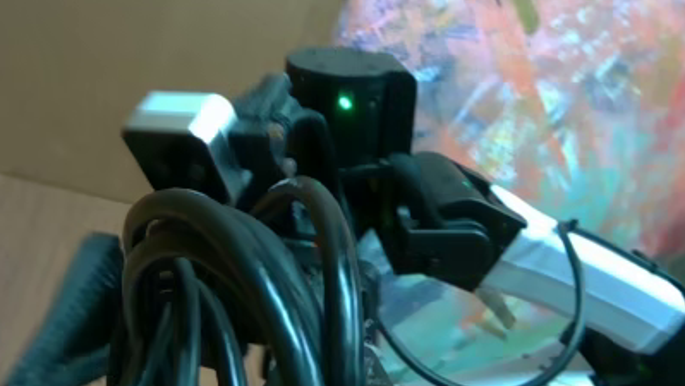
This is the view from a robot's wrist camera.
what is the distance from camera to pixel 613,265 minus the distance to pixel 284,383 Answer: I'd say 32.4 cm.
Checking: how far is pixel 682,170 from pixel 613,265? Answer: It comes to 99.6 cm.
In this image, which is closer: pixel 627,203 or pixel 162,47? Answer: Pixel 162,47 is closest.
